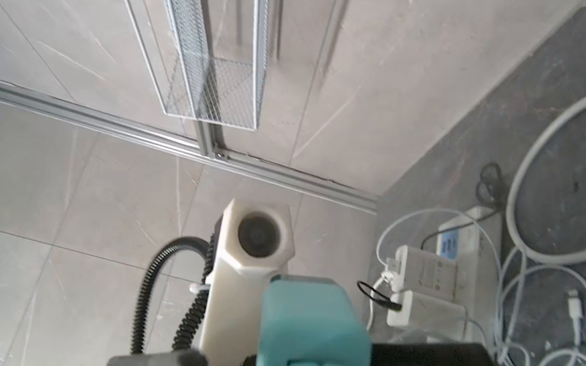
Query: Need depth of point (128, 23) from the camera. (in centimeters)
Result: 56.9
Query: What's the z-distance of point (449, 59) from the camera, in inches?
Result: 18.6
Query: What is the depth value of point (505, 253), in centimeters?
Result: 33.2
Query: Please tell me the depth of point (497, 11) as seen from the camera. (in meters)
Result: 0.402
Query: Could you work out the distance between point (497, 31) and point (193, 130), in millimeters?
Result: 616
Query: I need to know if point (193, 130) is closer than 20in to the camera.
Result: Nope.
